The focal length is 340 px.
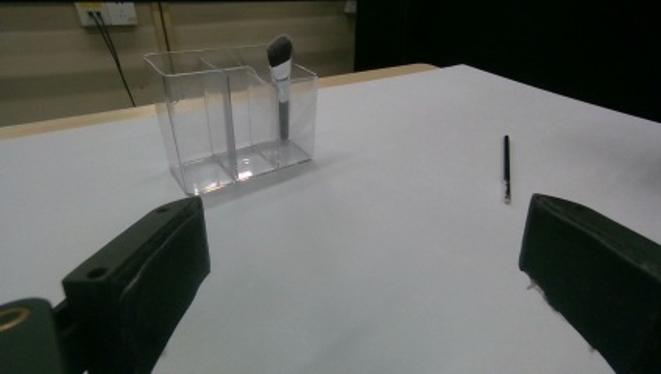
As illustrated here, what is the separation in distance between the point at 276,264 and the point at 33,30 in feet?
4.393

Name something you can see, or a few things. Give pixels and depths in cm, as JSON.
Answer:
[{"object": "makeup brush", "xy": [279, 86], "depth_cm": 27.6}]

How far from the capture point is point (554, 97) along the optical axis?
0.563 metres

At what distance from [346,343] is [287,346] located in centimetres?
3.2

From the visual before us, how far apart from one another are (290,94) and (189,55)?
0.087m

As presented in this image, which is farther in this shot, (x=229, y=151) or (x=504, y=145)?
(x=504, y=145)

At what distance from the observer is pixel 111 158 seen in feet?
1.049

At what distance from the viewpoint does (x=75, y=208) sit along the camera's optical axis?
26.0 centimetres

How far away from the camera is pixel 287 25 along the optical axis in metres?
1.624

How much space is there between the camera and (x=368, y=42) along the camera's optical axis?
1454 mm

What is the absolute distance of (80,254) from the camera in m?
0.222

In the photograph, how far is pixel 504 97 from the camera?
54.9cm

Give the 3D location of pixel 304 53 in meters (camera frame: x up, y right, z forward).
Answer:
(0.696, -0.138, 1.763)

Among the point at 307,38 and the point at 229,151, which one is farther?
the point at 307,38

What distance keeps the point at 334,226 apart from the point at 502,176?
7.63 inches

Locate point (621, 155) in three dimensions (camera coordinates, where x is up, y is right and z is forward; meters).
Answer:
(0.038, 0.346, 0.400)

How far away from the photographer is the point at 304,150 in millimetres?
329

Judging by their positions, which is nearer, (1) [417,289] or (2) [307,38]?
(1) [417,289]
